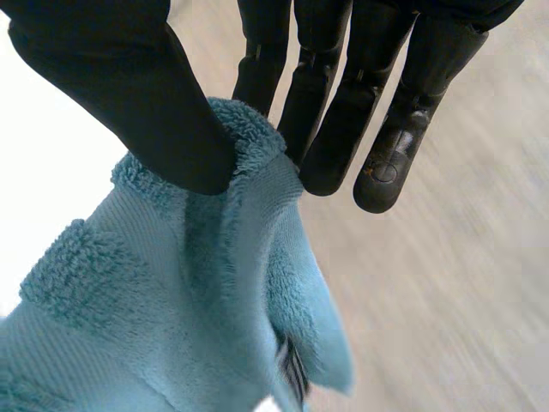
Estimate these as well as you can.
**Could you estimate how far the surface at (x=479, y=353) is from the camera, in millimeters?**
roughly 462 millimetres

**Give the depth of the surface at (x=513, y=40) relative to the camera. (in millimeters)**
roughly 528 millimetres

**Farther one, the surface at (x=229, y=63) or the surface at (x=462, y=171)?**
the surface at (x=229, y=63)

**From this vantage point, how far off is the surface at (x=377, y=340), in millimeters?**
roughly 510 millimetres

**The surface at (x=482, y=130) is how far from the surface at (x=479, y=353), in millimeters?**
roughly 326 millimetres

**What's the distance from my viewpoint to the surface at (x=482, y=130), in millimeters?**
roughly 517 millimetres

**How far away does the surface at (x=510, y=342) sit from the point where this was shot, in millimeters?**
roughly 452 millimetres

